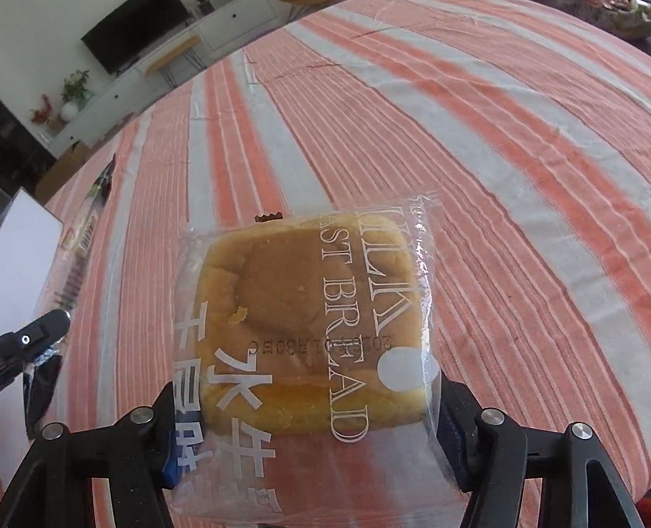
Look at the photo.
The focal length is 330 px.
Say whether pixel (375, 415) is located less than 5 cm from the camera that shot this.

No

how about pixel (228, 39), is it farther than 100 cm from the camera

Yes

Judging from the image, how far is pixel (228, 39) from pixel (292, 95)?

252.7 cm

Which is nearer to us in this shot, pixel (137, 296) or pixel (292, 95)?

Pixel (137, 296)

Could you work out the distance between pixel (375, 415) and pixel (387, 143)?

18.8 cm

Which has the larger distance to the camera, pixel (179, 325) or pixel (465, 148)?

Pixel (465, 148)

